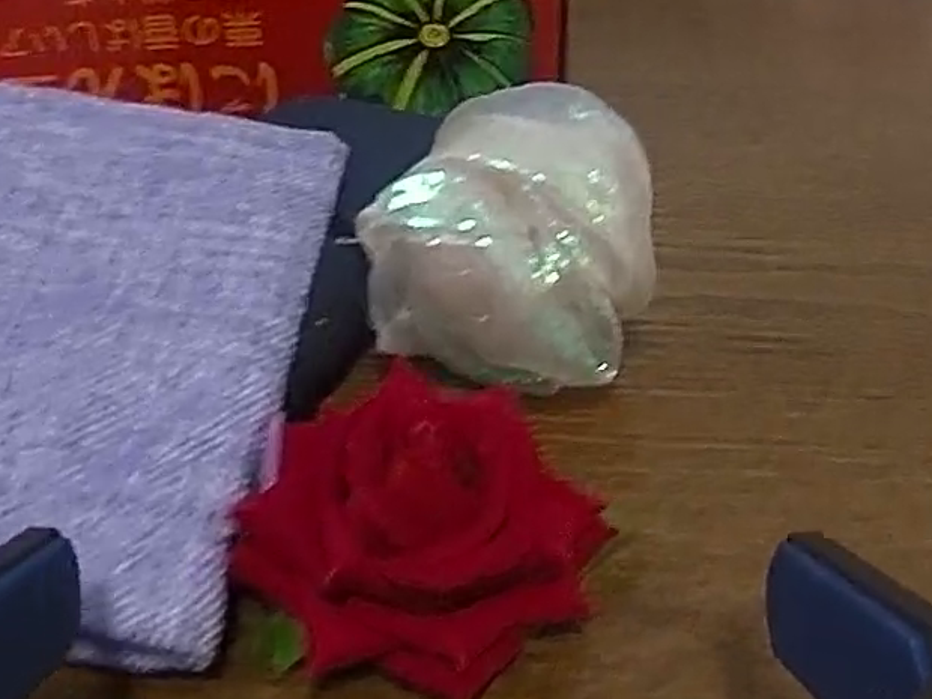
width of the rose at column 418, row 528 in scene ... 49 millimeters
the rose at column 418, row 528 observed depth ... 169 millimeters
